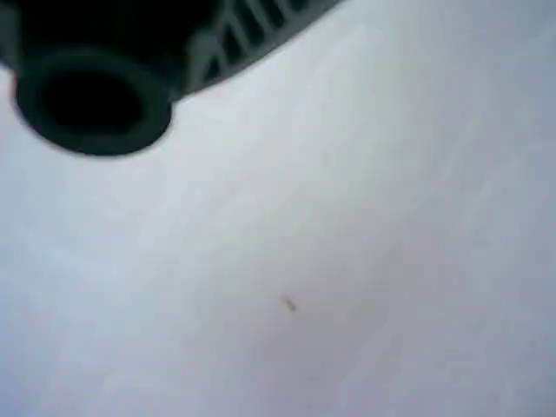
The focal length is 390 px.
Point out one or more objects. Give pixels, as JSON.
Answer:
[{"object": "black sleeve", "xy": [90, 103]}]

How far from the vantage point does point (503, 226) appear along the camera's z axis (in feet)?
0.583
